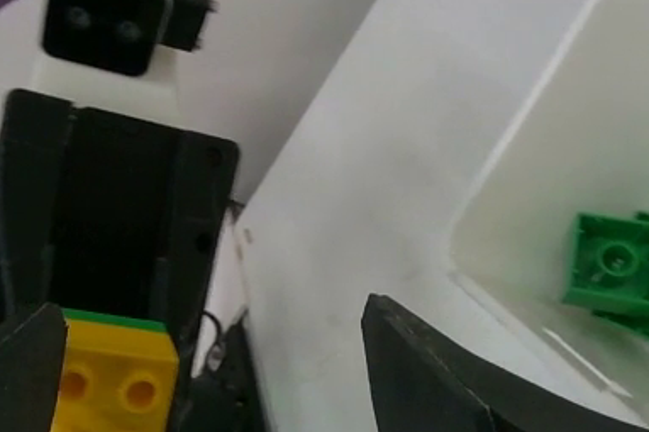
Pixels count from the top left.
Dragging both straight at the camera, does the yellow brick at x=119, y=376 reach it after the green brick at x=619, y=270? Answer: no
Towing the green brick at x=619, y=270 and the yellow brick at x=119, y=376 away from the lens together, is the yellow brick at x=119, y=376 the trailing one? Answer: yes
Does the right side of the frame lie nearer to the green brick at x=619, y=270 than the left side does? Answer: yes
Claim one: the yellow brick at x=119, y=376 sits left of the green brick at x=619, y=270. Claim two: the yellow brick at x=119, y=376 sits right of the green brick at x=619, y=270. Which claim is true, the first claim or the second claim? Answer: the first claim
